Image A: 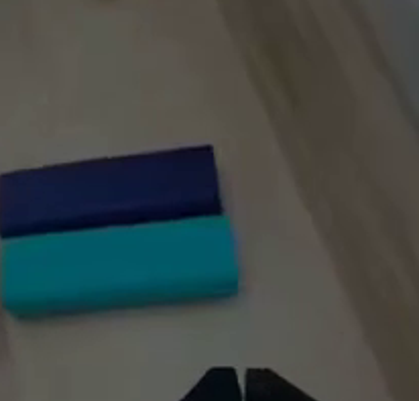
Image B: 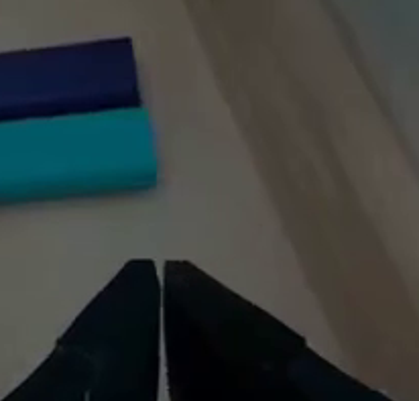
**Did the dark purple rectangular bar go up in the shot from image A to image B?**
yes

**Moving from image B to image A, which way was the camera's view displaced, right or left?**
left

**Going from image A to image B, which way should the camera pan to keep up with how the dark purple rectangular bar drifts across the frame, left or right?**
left

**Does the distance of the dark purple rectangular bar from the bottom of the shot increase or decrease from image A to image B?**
increase

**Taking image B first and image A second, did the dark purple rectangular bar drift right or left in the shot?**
right

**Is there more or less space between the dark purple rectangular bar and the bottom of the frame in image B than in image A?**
more

